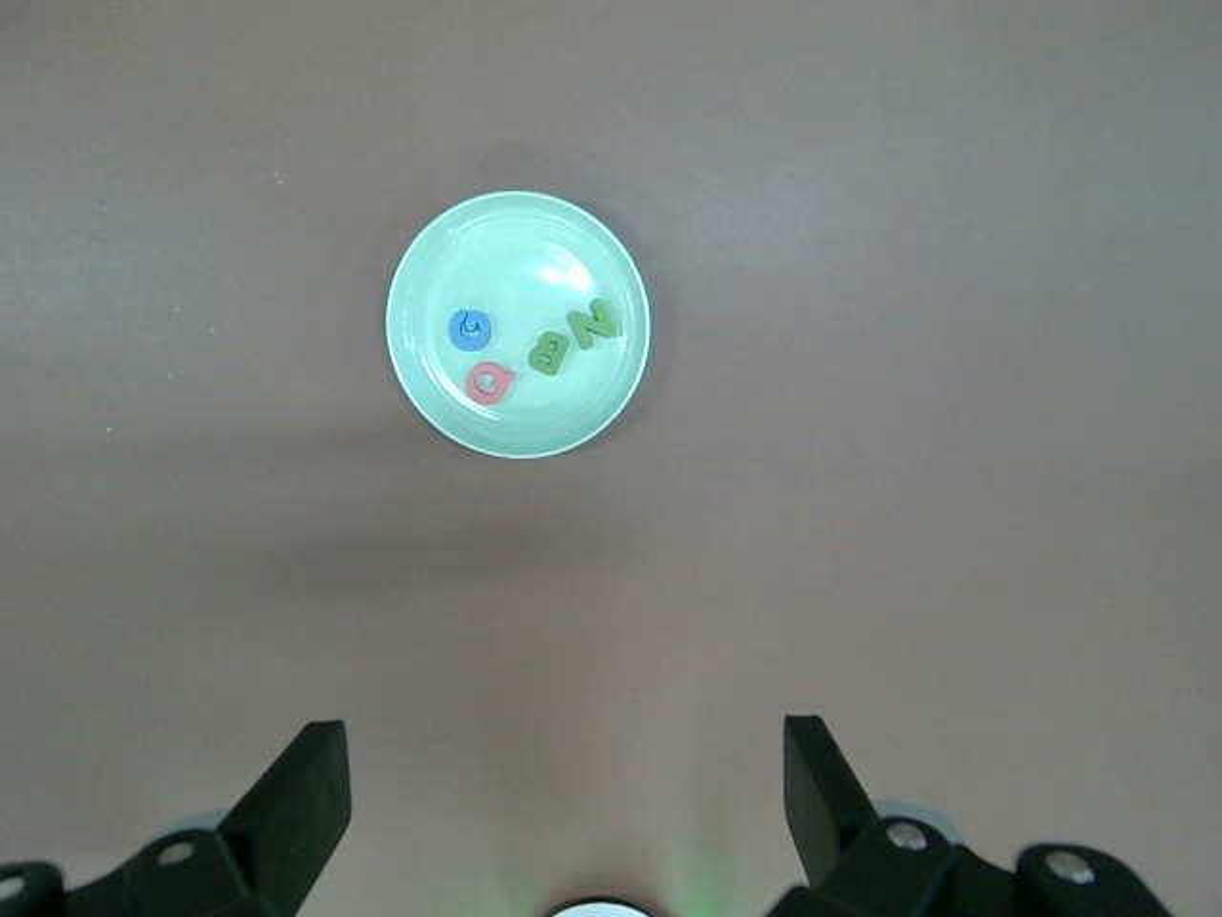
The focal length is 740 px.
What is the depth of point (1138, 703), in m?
0.65
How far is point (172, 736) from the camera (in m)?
0.65
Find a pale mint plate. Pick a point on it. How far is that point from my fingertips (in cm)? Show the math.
Where the fingertips would meet: pixel (566, 730), depth ≈ 16.4 cm
Pale mint plate: pixel (520, 304), depth ≈ 57.4 cm
Forward = object depth − fingertip depth = 57.4 − 16.4 = 41.0 cm
Right of the fingertips ≈ -6.3 cm
Down from the fingertips ≈ -18.1 cm
Total distance = √(forward² + right² + down²) = √(41.0² + (-6.3)² + (-18.1)²) = 45.3 cm
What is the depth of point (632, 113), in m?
0.55
